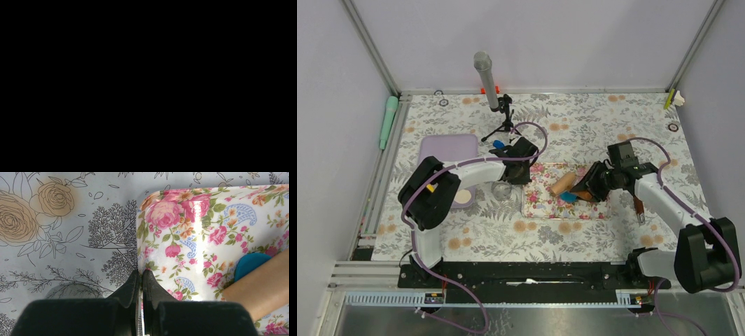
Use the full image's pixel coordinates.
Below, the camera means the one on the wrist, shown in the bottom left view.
Prompt: Say the depth of the point at <262, 264>.
[1] 8.3cm
[2] 31.5cm
[3] 16.2cm
[4] 4.3cm
Response: 3

Prompt: Please report the distance between the lens and the pink floral mat @ <190, 223>.
[1] 3.6cm
[2] 14.2cm
[3] 9.0cm
[4] 5.7cm
Response: 2

Prompt: please estimate depth for the point at <34, 277>
[1] 27.5cm
[2] 13.9cm
[3] 7.0cm
Response: 2

Prompt: Does the point at <47, 178> lie beyond 7cm of the camera?
[1] No
[2] Yes
Response: 2

